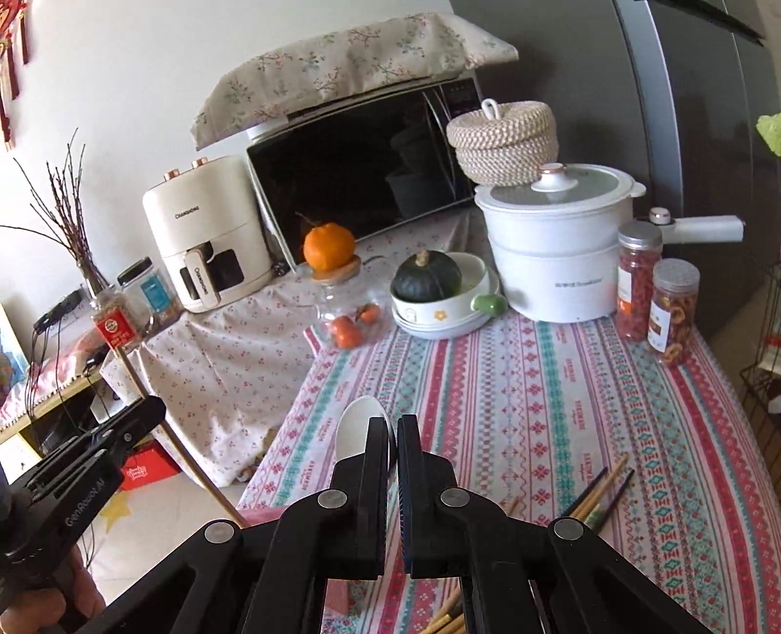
**Question:** From the woven basket at (503, 144), is the dark green squash down or up in the frame?
**Answer:** down

**Question:** Considering only width, is the dark green squash too wide to pass between fingers opened to 68mm?
**Answer:** yep

